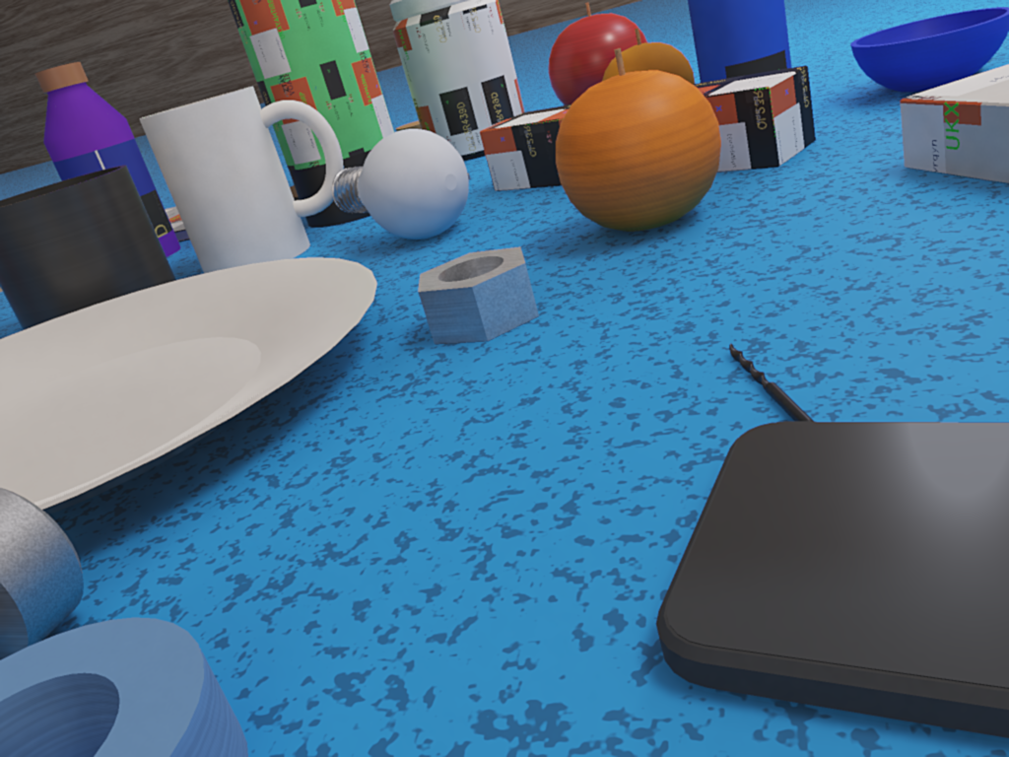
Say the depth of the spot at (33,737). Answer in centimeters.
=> 14.4
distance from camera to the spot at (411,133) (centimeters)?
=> 42.7
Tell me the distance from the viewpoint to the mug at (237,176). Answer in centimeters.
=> 46.8
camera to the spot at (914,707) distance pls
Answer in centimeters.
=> 11.1
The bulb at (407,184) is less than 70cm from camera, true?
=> yes
